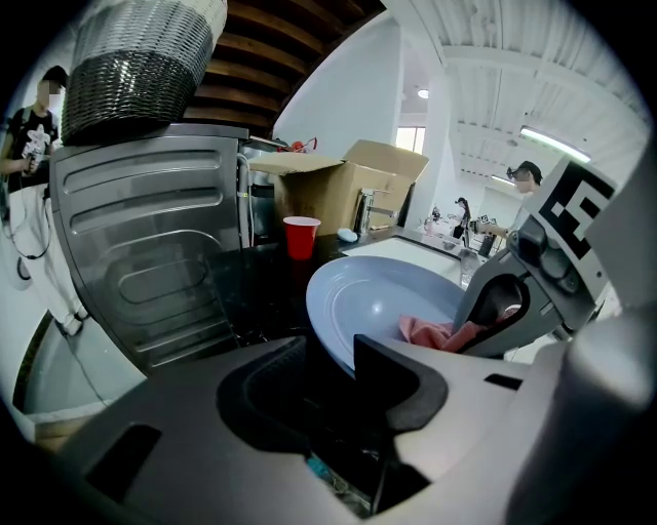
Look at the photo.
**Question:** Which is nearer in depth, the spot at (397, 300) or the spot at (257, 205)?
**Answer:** The spot at (397, 300)

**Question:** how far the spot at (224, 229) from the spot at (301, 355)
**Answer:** 43.5 centimeters

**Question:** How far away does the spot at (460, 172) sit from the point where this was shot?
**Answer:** 294.7 centimeters

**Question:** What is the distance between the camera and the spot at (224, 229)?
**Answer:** 38.3 centimeters

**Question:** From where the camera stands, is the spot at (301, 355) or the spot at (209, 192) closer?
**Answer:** The spot at (301, 355)

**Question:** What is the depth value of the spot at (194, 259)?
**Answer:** 34.7 centimeters

